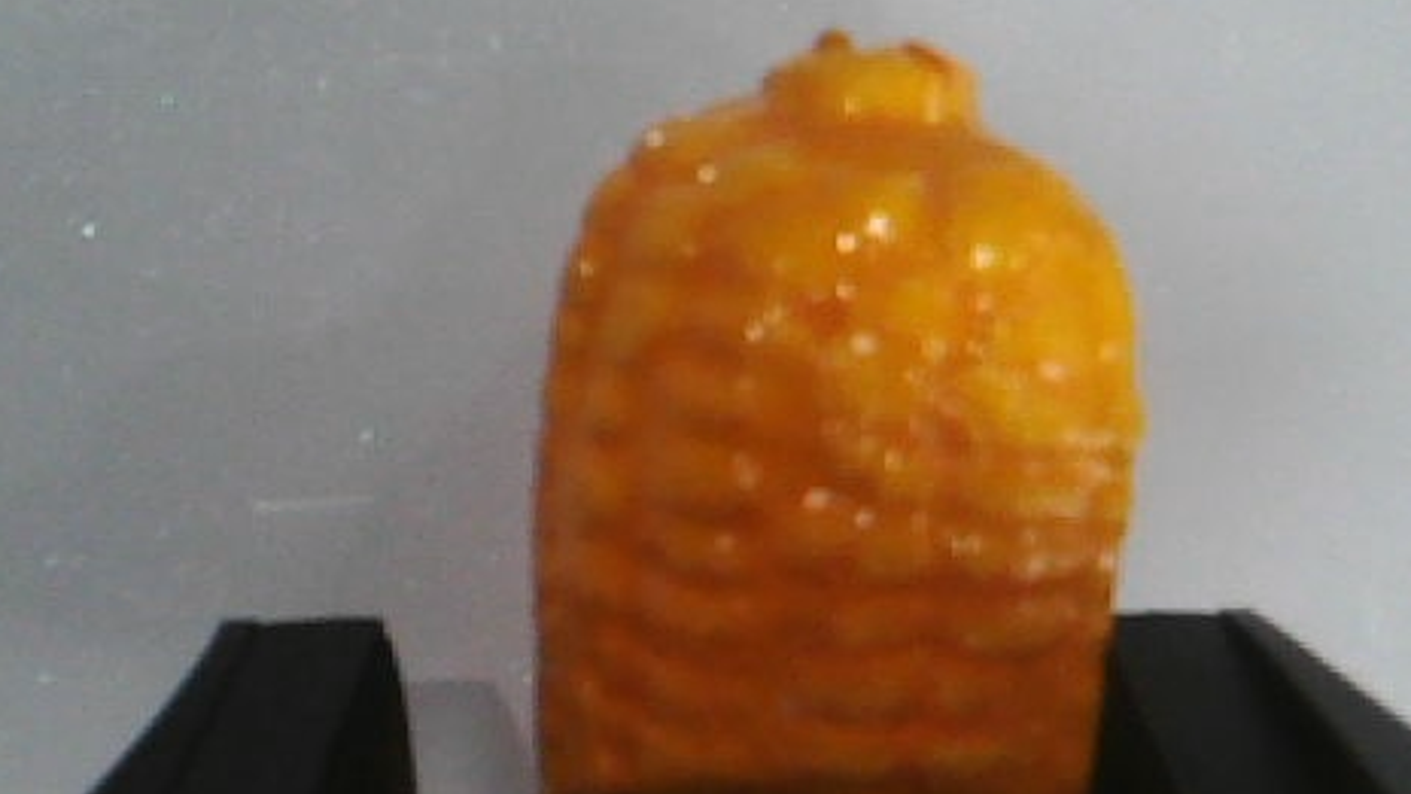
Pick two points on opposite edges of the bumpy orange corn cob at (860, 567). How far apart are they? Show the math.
True size ~ 3.8 cm
Opposite edges: (539, 561), (1113, 572)
Size in the image = sqrt((1113 - 539)**2 + (572 - 561)**2) = 574 px
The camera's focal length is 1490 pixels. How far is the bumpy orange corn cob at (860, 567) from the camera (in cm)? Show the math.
Distance from the camera = focal length * true size / size in the image = 1490 * 3.8 / 574 = 9.9 cm
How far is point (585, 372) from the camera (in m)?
0.100
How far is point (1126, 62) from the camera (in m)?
0.139
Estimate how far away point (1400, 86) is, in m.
0.142
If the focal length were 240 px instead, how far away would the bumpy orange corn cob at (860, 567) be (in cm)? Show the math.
Distance from the camera = focal length * true size / size in the image = 240 * 3.8 / 574 = 1.6 cm
